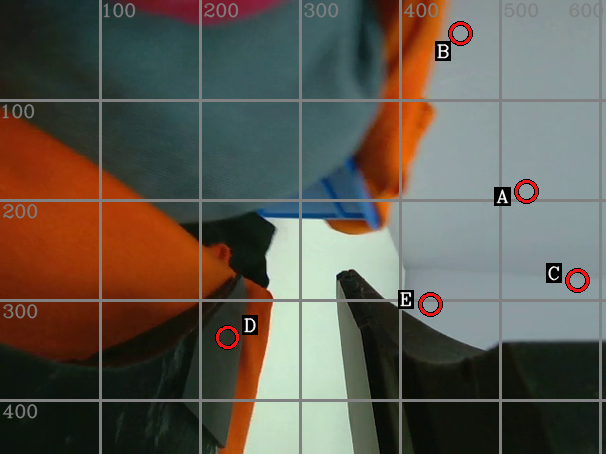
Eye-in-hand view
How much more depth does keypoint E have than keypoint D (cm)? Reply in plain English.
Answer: Just about 81.8 centimetres.
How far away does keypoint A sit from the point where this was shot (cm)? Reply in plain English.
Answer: Around 50.7 centimetres.
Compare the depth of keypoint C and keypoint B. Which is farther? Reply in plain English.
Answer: Keypoint C sits farther back.
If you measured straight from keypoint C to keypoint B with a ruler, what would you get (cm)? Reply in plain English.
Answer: It's about 76.6 centimetres.
